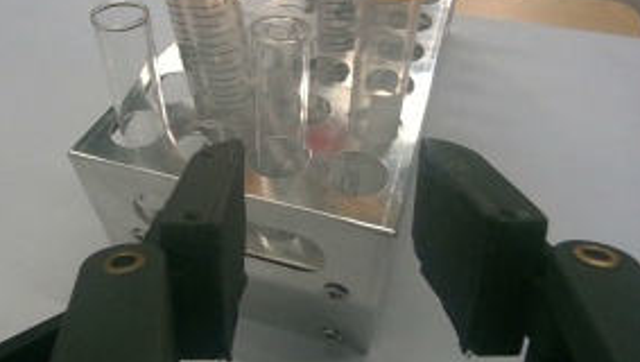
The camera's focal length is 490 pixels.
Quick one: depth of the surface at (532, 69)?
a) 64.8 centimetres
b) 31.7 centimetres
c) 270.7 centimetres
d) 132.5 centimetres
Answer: b
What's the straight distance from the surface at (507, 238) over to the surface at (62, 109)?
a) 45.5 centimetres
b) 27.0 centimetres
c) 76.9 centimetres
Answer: b
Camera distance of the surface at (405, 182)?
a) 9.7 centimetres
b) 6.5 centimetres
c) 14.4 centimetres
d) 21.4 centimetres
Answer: c
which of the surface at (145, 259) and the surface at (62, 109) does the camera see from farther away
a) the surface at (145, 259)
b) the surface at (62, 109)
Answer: b
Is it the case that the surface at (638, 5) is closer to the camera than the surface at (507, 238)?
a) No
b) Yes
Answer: a
